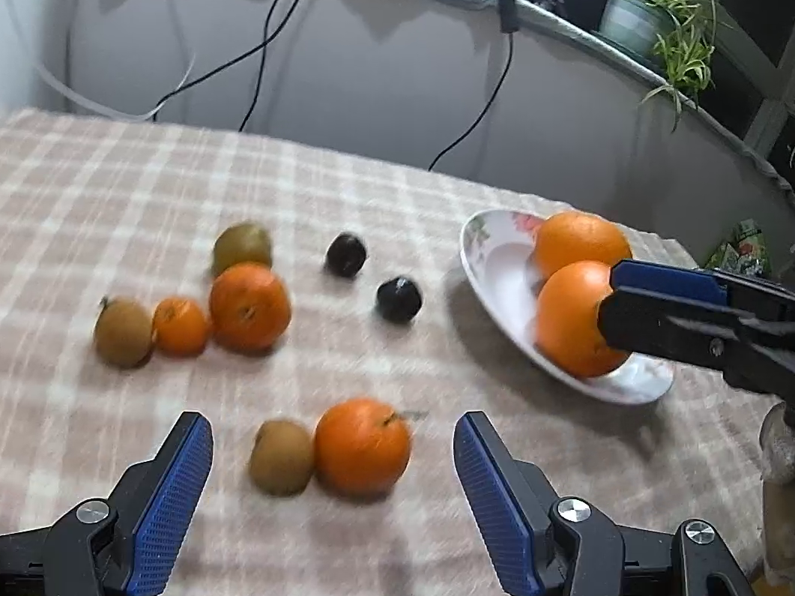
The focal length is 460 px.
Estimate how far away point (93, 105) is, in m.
0.478
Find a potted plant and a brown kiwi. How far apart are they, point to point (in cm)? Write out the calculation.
Potted plant: pixel (653, 12), depth ~ 46.3 cm
Brown kiwi: pixel (281, 456), depth ~ 15.8 cm
Offset across the image ~ 69.6 cm
Depth offset = 46.3 - 15.8 = 30.5 cm
Distance = sqrt(offset across the image**2 + depth offset**2) = sqrt(69.6**2 + 30.5**2) = 76.0 cm
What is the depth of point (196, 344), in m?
0.198
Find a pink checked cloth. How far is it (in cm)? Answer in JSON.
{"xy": [42, 251], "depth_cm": 22.1}
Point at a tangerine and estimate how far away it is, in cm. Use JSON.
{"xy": [364, 444], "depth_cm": 15.8}
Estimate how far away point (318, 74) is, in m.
0.495
